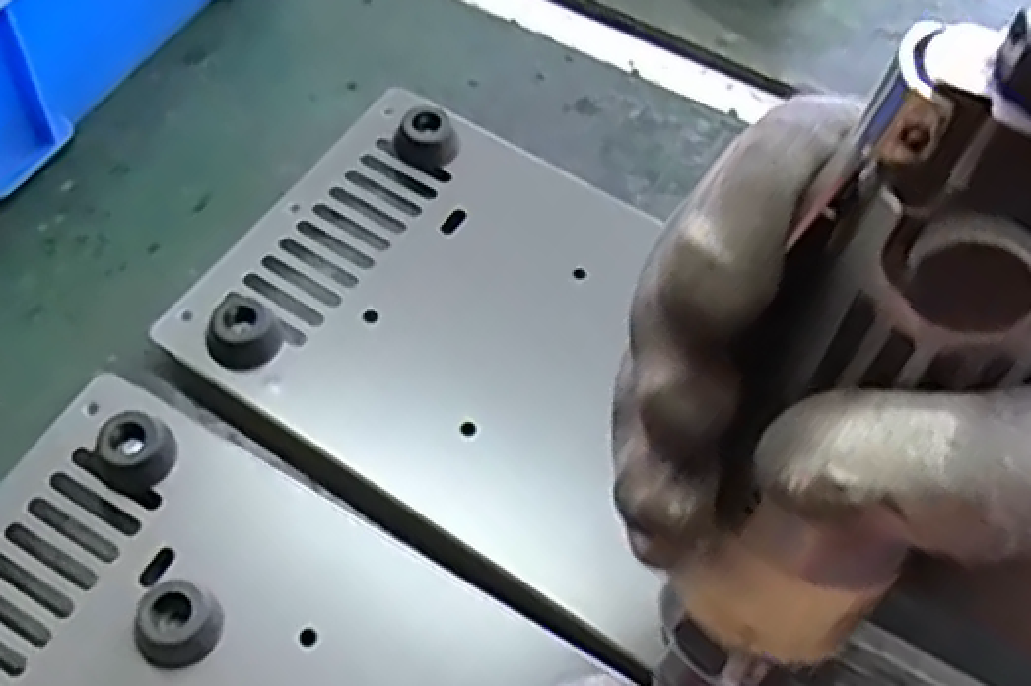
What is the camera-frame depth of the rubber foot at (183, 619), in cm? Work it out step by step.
Edge pixels: (177, 578), (177, 670)
True size across the view ≈ 2.7 cm
Apparent size = 670 − 578 = 92 px
Focal length ≈ 1110 px
Distance from the camera = focal length × true size ÷ apparent size = 1110 × 2.7 ÷ 92 = 32.6 cm
